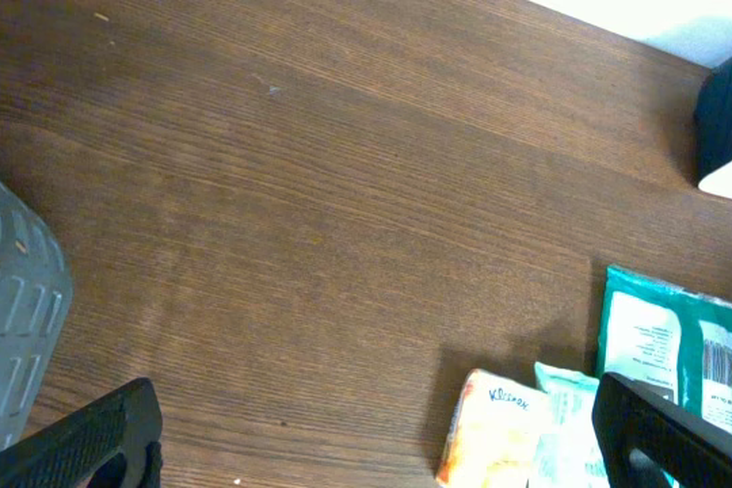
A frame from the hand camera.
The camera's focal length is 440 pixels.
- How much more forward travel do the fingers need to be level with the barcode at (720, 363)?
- 0.197m
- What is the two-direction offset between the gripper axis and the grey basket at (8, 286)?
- left by 0.158m / down by 0.026m
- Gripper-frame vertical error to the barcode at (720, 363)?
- down by 0.163m
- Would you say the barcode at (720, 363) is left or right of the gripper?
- right
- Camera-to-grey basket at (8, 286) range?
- 0.187m
